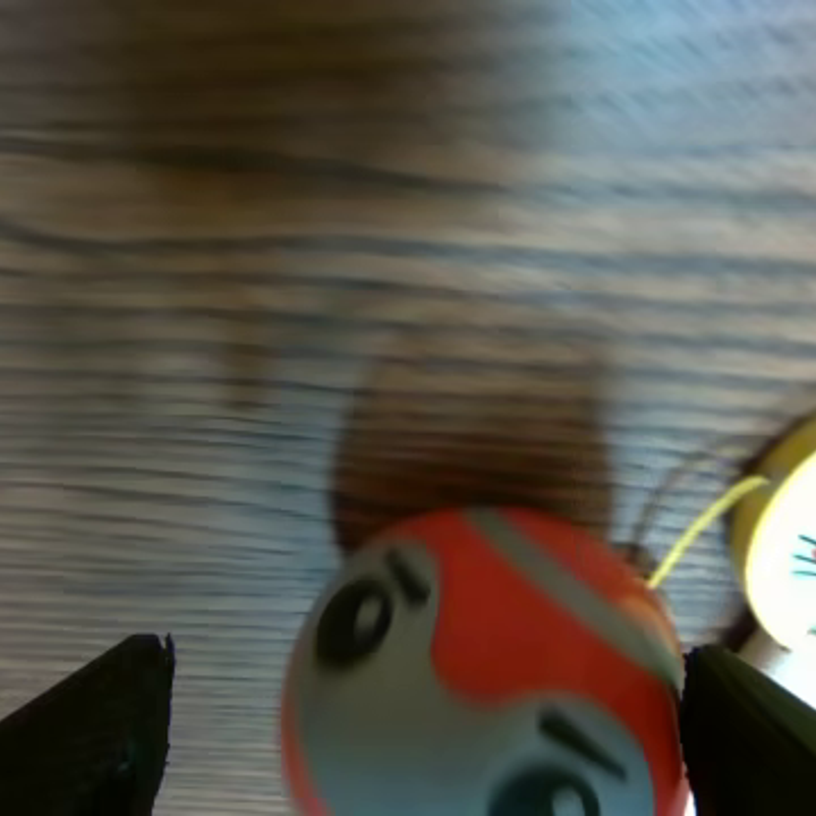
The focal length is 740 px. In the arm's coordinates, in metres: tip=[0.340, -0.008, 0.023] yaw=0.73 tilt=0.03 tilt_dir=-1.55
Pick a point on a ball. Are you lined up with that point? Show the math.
Ball: at (483, 669)
Where the gripper would land: (424, 671)
Error right in the picture ≈ 0.007 m
Error up in the picture ≈ 0.008 m
Picture right, in the arm's axes = (cos(yaw), sin(yaw)) = (cos(0.73), sin(0.73)) = (0.745, 0.667)
Picture up, in the arm's axes = (-sin(yaw), cos(yaw)) = (-0.667, 0.745)
Move = error right × picture right + error up × picture up = 0.007 × (0.745, 0.667) + 0.008 × (-0.667, 0.745) = (0.000, 0.011) m
Goal = tip + move = (0.340, -0.008) + (0.000, 0.011) = (0.340, 0.003) m
Distance to move = √(0.000² + 0.011²) = 0.011 m
Lined up (within 0.02 m)? 0.011 < 0.02, so yes
